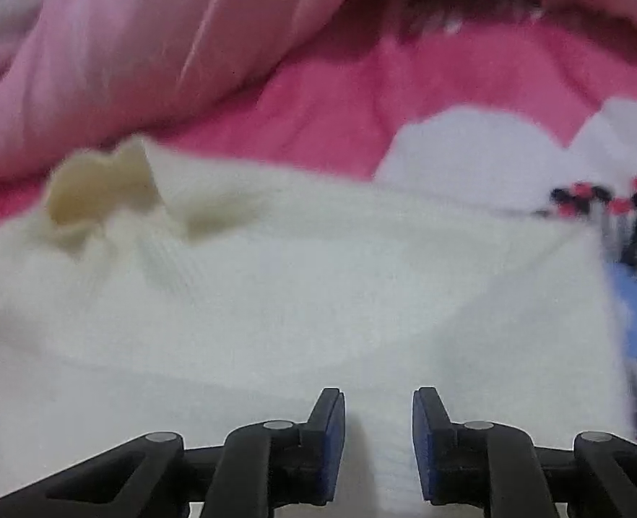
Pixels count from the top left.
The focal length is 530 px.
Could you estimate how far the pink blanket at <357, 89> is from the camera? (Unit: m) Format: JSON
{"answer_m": 0.301}
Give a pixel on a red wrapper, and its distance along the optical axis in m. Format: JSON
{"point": null, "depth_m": null}
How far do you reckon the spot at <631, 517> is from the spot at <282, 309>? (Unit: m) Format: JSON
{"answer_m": 0.178}
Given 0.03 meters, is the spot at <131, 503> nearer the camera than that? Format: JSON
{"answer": false}
